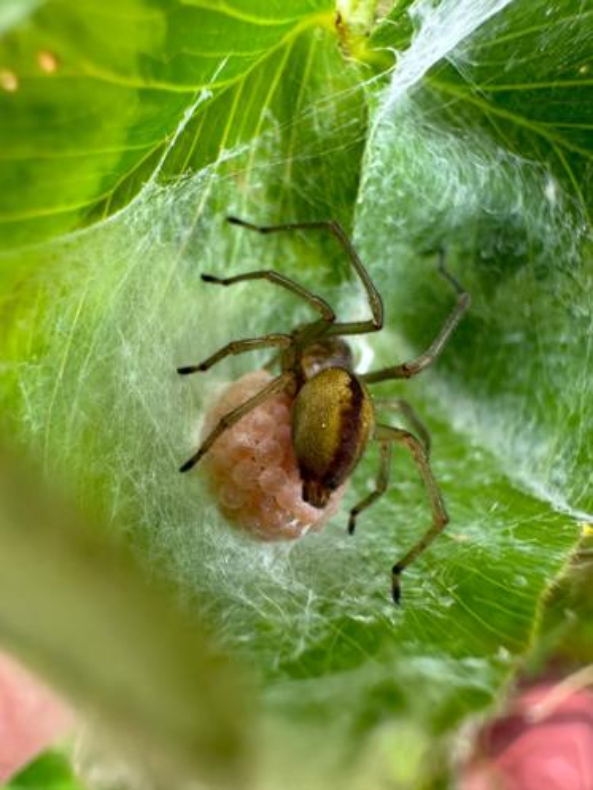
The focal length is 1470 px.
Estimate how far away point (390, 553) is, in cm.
7.9
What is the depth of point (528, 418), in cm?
8.3
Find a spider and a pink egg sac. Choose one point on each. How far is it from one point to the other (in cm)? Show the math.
Spider: pixel (337, 391), depth ≈ 7.7 cm
Pink egg sac: pixel (259, 466), depth ≈ 7.6 cm
Difference across the image ≈ 0.6 cm
Depth difference = 7.7 − 7.6 = 0.1 cm
Total distance = √(difference across the image² + depth difference²) = √(0.6² + 0.1²) = 0.6 cm
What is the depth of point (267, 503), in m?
0.074
